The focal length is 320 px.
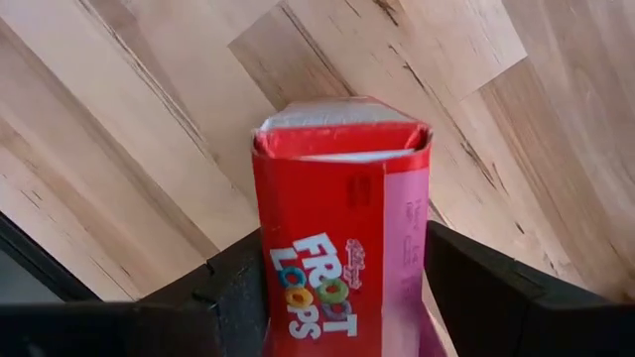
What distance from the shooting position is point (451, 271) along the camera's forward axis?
0.09 m

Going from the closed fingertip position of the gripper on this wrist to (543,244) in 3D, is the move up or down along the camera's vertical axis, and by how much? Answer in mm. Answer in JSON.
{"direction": "down", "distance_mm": 26}

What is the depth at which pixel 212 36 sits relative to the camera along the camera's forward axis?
0.17 metres

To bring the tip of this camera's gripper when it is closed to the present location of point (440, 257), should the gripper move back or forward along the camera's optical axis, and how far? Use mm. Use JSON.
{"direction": "back", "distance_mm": 18}

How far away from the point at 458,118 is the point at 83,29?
0.22 metres

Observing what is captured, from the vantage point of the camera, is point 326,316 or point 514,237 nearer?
point 326,316

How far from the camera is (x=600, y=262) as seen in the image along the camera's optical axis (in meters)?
0.22

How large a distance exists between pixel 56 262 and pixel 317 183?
9.50 inches

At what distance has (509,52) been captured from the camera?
0.18 meters

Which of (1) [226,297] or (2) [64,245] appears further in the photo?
(2) [64,245]

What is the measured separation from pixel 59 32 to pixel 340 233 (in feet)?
0.66

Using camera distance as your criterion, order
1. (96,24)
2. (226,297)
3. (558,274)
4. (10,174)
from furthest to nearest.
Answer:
(558,274) > (10,174) > (96,24) > (226,297)

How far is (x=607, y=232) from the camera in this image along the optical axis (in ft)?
0.70

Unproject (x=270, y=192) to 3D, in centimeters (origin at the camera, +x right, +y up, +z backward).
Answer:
(-1.2, -0.3, -7.2)

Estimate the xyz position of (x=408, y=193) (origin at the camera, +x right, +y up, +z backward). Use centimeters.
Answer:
(1.9, -0.3, -7.2)

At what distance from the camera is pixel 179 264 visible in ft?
0.72

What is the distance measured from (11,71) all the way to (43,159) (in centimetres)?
5.1

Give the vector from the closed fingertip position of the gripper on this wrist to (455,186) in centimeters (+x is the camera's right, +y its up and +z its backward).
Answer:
(7.3, 1.3, -9.3)

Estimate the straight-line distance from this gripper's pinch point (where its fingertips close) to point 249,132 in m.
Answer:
0.11

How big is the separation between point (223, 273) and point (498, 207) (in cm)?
19.3

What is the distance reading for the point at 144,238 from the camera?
21.3 centimetres

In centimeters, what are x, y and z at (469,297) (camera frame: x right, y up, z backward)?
(3.5, -2.9, -7.7)

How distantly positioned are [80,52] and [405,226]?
202mm

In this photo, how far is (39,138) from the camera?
0.630 feet

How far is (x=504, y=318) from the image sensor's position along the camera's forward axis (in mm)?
65

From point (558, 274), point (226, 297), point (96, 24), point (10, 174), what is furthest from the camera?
point (558, 274)
